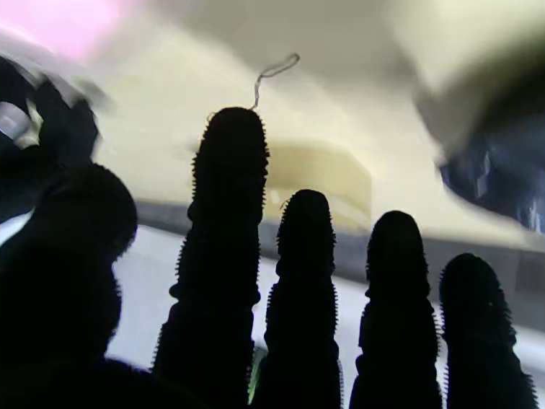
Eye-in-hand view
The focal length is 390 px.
- the spot at pixel column 182, row 144 depth estimate: 329 millimetres
- the spot at pixel column 95, row 94 distance from viewpoint: 261 millimetres
- the spot at pixel column 424, row 48 depth value: 144 millimetres
- which nearer the spot at pixel column 523, row 324 or the spot at pixel column 121, row 116: the spot at pixel column 121, row 116
